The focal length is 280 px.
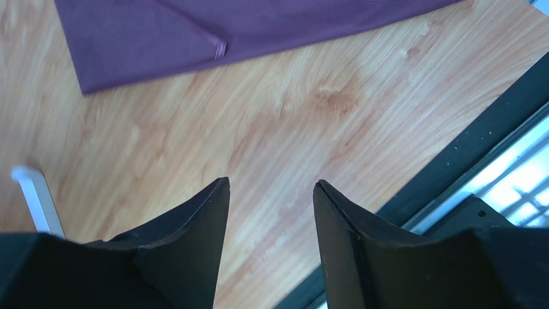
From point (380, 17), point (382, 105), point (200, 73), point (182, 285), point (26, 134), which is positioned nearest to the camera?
point (182, 285)

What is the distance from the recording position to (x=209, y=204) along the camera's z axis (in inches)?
4.15

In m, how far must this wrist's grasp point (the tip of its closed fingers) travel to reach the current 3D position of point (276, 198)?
0.188

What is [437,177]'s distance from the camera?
281 mm

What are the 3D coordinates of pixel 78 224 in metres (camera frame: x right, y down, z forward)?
(-0.317, 0.116, 0.449)

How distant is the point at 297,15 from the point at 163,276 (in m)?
0.277

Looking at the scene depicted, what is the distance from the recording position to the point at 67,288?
0.126 feet

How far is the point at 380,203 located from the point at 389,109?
0.333 ft

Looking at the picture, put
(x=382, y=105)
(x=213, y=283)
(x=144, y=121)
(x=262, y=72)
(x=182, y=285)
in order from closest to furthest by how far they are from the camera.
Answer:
1. (x=182, y=285)
2. (x=213, y=283)
3. (x=382, y=105)
4. (x=262, y=72)
5. (x=144, y=121)

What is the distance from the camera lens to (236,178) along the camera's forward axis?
34.3 centimetres

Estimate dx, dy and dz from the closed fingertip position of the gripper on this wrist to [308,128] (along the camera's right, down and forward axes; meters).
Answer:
(0.041, -0.045, 0.153)

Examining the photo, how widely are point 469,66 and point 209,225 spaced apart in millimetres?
269

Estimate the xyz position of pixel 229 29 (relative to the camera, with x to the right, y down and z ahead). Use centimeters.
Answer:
(-4.6, -13.6, 30.1)

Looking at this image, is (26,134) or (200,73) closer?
(200,73)

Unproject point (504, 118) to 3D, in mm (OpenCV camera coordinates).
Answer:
(214, -32, 251)

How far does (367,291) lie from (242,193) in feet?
0.942

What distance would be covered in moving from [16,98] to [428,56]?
1.862 feet

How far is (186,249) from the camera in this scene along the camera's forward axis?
78 mm

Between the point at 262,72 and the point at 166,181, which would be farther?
the point at 166,181

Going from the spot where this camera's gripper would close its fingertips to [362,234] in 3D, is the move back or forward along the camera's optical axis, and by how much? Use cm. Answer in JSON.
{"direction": "back", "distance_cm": 7.6}

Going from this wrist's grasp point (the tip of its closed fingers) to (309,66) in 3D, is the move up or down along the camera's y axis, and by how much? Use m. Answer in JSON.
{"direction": "up", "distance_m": 0.107}

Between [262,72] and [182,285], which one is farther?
[262,72]

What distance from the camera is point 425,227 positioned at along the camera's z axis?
11.32 inches

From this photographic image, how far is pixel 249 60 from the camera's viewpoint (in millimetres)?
304

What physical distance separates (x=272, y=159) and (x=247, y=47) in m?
0.127

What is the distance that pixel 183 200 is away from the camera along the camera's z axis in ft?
1.230

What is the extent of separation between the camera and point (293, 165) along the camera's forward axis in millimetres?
318
